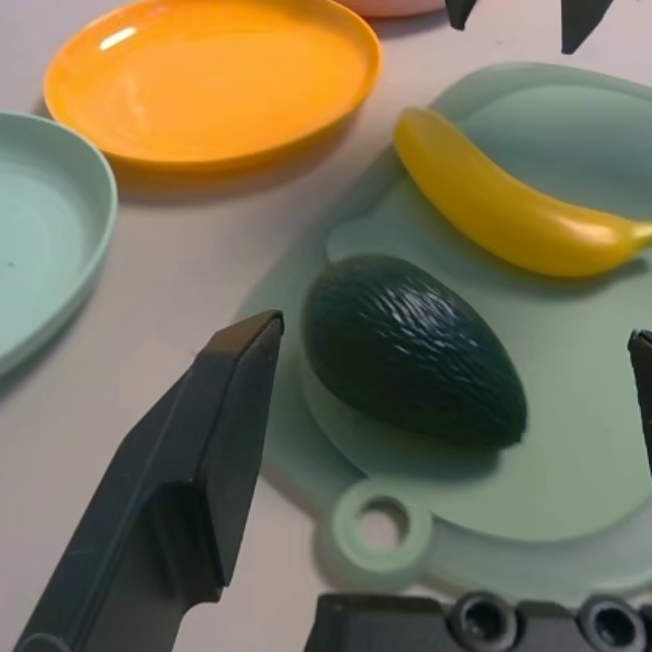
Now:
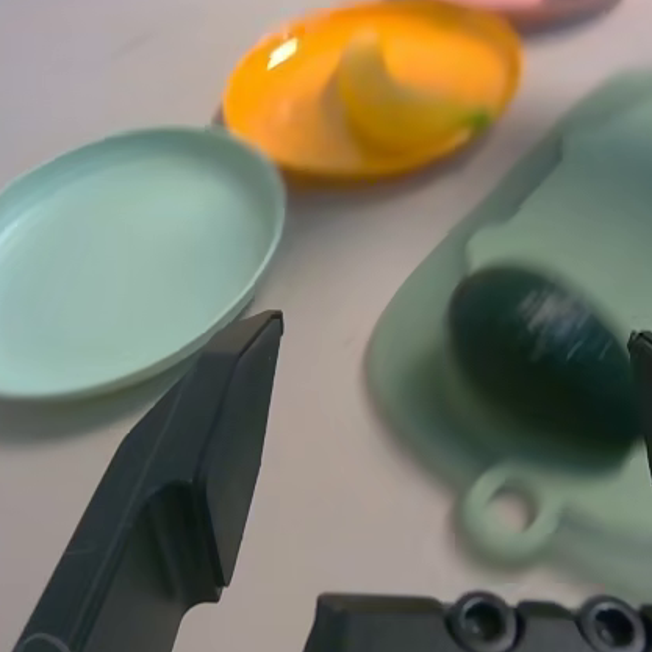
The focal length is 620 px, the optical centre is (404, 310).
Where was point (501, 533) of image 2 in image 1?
[373, 553]
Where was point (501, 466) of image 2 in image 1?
[365, 481]
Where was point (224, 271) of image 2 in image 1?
[43, 276]
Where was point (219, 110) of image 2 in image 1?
[40, 96]
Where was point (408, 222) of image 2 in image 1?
[262, 219]
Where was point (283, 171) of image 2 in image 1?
[114, 163]
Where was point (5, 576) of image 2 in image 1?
out of view
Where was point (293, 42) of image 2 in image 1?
[129, 26]
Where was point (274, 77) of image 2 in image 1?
[106, 62]
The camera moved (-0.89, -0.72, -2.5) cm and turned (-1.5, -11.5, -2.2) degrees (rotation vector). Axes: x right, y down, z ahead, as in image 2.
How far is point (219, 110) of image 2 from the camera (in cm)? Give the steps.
In image 1: (40, 96)
Lens distortion: small
Corrected for the turn = (40, 96) rotated by (1.5, 11.5, 2.2) degrees = (197, 87)
Parallax in y = 87 - 110 = -23 px
Pixels from centre = 87 - 310 = -223 px
Depth = (focal length · move down - pixels from centre · move ahead) / parallax = (620 · (-0.72) - (-223) · (-2.5)) / (-23) = (-446.4 - 557.5) / (-23) = -1003.9 / (-23) = 43.6 cm
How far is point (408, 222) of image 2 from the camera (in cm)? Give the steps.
In image 1: (262, 219)
Lens distortion: small
Corrected for the turn = (262, 219) rotated by (1.5, 11.5, 2.2) degrees = (392, 202)
Parallax in y = 202 - 222 = -20 px
Pixels from centre = 202 - 310 = -108 px
Depth = (focal length · move down - pixels from centre · move ahead) / parallax = (620 · (-0.72) - (-108) · (-2.5)) / (-20) = (-446.4 - 270) / (-20) = -716.4 / (-20) = 35.8 cm
